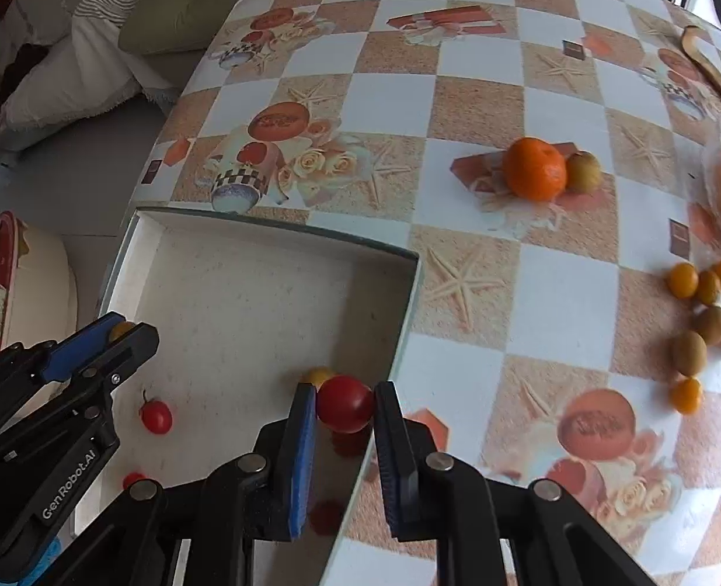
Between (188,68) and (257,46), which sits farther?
(188,68)

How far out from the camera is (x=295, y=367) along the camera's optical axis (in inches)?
7.99

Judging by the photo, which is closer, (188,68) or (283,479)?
(283,479)

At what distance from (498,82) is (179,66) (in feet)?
2.873

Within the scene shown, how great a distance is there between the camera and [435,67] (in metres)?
0.235

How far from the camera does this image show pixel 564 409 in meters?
0.167

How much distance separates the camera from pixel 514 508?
0.063 meters

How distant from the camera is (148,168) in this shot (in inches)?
11.23

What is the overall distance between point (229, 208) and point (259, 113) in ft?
0.295

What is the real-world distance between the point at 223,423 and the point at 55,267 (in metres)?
1.224

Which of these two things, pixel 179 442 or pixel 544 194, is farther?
pixel 179 442

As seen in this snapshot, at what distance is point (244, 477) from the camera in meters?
0.068

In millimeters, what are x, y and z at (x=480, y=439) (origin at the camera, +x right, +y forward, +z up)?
(65, 174, -78)

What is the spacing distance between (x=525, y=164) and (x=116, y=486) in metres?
0.369

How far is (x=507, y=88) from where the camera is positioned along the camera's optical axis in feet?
0.713

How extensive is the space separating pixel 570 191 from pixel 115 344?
0.267 meters

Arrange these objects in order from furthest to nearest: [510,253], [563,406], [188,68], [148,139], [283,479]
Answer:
[148,139], [188,68], [510,253], [563,406], [283,479]

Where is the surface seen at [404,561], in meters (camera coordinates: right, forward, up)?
(0.028, 0.165, -0.155)

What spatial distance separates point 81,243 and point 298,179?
1393mm

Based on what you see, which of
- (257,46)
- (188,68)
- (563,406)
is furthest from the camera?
(188,68)

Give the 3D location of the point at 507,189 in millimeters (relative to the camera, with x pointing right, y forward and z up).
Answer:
(90, 202, 64)

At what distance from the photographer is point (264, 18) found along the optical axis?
30.5 cm

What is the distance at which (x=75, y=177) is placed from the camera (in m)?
1.242
